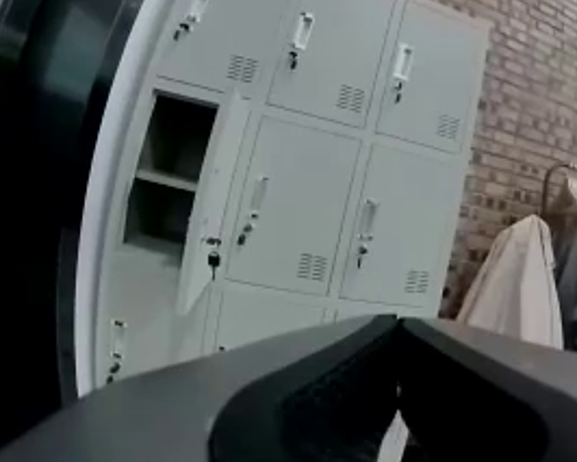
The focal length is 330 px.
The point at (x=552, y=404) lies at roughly 2.0 inches from the camera.
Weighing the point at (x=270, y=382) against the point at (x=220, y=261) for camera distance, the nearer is the point at (x=270, y=382).
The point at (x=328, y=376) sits 3.2 inches from the camera.
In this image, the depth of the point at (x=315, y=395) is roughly 3.1 inches.
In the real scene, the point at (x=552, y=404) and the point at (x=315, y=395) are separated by 2.1 inches, point to point.
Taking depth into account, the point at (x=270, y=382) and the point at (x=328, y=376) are 0.6 inches apart.
